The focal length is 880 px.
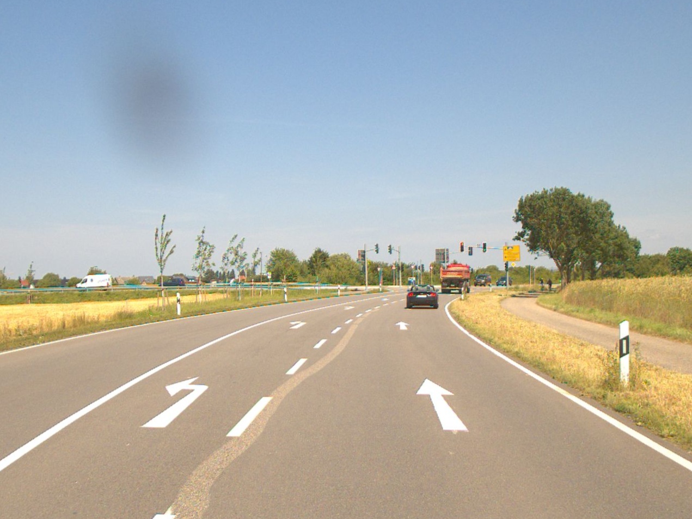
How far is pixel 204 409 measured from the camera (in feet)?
33.3

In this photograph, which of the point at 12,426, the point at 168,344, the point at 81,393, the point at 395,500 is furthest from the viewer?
the point at 168,344

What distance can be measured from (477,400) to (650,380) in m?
2.83

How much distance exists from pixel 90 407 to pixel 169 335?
1344 centimetres

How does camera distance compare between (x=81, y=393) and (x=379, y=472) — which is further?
(x=81, y=393)

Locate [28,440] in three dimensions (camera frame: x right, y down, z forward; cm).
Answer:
(-297, 162, 808)

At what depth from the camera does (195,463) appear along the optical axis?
717 cm

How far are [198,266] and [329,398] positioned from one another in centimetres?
5998

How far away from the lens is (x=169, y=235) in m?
60.7

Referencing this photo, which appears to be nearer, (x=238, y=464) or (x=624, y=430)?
(x=238, y=464)

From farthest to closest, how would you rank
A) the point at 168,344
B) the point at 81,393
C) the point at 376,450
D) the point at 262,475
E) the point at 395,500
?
1. the point at 168,344
2. the point at 81,393
3. the point at 376,450
4. the point at 262,475
5. the point at 395,500

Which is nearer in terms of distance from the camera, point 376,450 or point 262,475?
point 262,475

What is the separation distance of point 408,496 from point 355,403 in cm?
455

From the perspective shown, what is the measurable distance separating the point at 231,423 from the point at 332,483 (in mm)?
2809

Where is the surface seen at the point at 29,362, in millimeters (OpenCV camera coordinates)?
(-5923, 1838, 16198)

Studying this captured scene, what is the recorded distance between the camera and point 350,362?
1612 centimetres

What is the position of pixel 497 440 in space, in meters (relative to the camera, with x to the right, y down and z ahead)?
(1.45, 1.65, 8.44)

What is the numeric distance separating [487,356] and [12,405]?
397 inches

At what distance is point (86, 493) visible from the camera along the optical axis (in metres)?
6.09

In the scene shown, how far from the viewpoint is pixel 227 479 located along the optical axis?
665 centimetres

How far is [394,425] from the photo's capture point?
9147 mm

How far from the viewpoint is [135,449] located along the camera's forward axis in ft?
25.2

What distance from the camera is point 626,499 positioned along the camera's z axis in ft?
20.4
